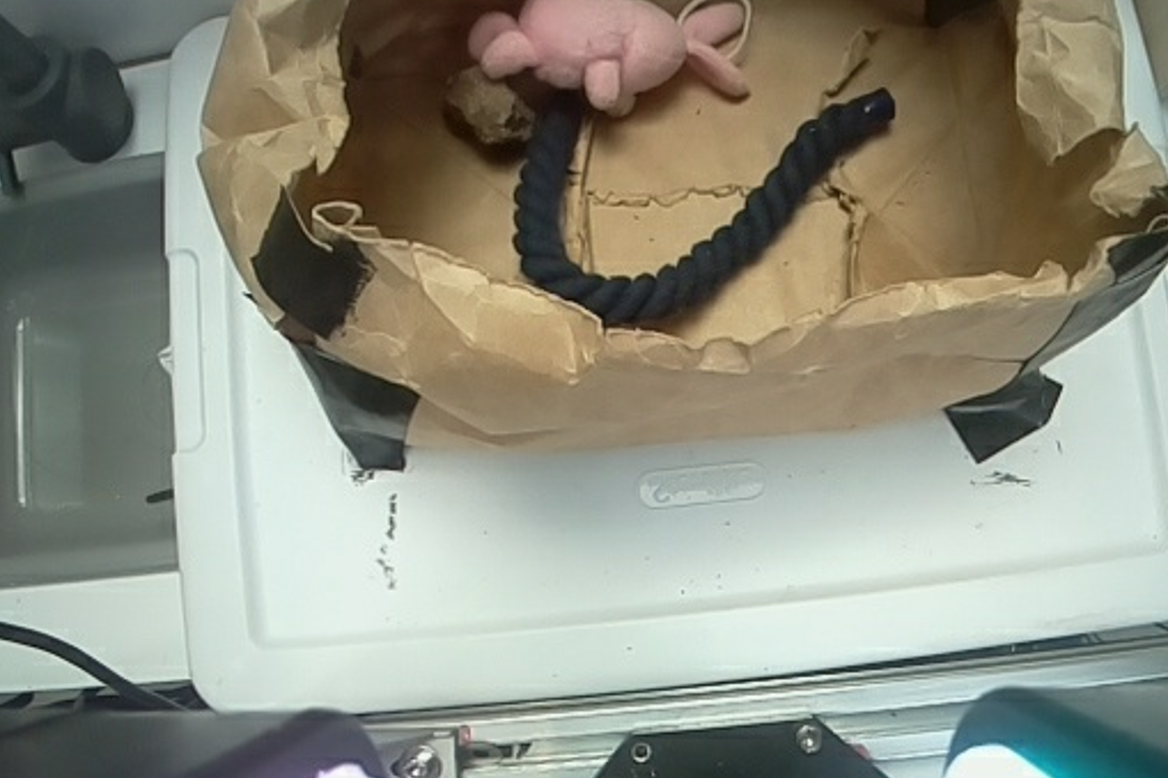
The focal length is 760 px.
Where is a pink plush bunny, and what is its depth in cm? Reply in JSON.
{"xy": [586, 35], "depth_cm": 25.6}
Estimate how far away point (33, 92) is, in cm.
28.1
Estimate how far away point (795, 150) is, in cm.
28.2
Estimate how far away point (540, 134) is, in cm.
28.0
